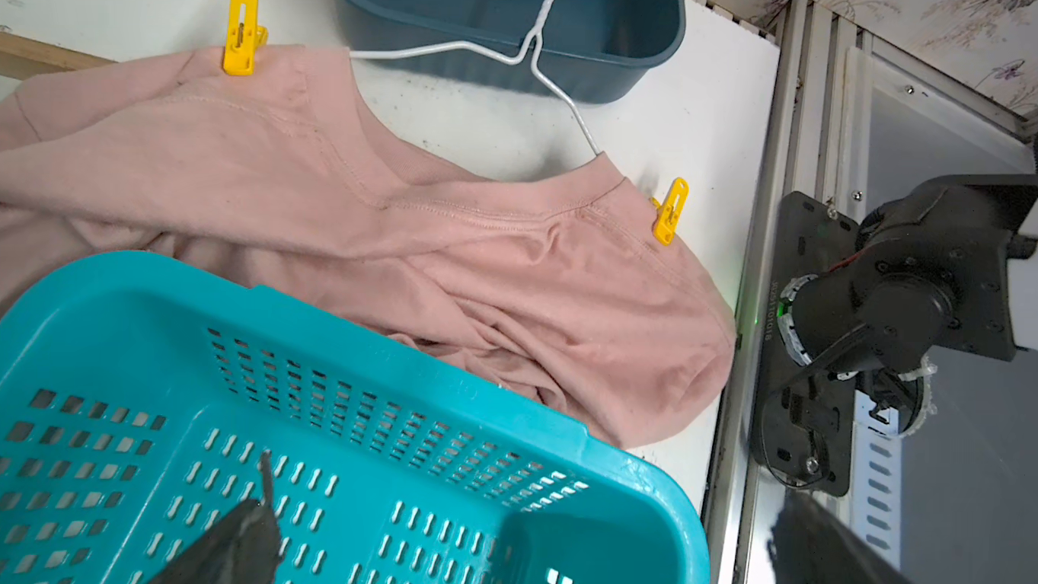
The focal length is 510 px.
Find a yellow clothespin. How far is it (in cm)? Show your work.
Position in the image: (671, 208)
Edge pixels: (656, 238), (675, 179)
Size in pixels = √((675 − 656)² + (238 − 179)²) = 62 px
Real size ≈ 4.3 cm
Distance from the camera = focal length × real size / size in pixels = 510 × 4.3 / 62 = 35.4 cm
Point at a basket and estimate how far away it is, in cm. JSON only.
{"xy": [499, 560], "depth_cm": 27.3}
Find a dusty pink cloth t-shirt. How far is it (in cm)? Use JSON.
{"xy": [250, 176], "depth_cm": 22.2}
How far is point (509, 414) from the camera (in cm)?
19.9
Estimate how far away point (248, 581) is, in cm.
8.6
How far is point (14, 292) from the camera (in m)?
0.187
